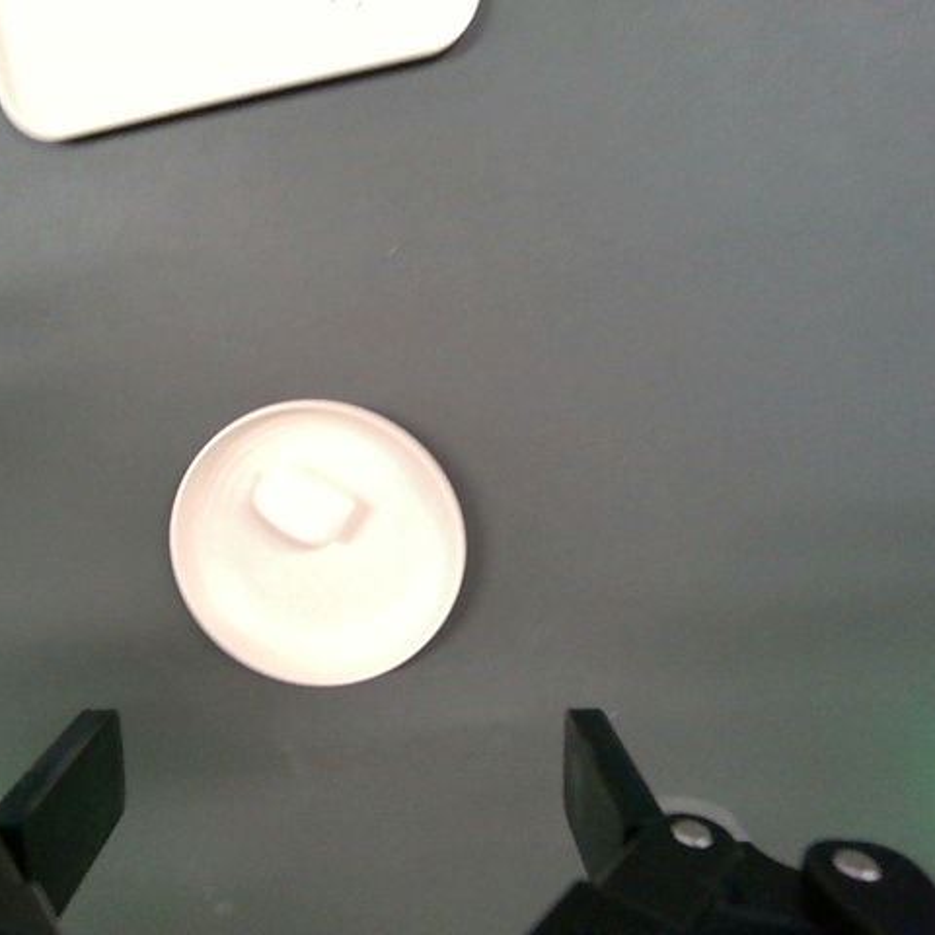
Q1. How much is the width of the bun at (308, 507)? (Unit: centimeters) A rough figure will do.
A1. Looks like 5 centimeters.

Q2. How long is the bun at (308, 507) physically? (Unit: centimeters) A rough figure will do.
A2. I'd say 7 centimeters.

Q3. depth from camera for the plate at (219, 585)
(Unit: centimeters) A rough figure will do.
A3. Somewhere near 52 centimeters.

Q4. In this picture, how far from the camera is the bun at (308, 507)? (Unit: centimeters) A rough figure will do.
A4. Roughly 48 centimeters from the viewpoint.

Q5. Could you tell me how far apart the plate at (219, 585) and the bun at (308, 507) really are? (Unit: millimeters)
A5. Close to 96 millimeters.

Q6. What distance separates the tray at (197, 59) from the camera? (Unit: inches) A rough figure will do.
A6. Somewhere near 18 inches.

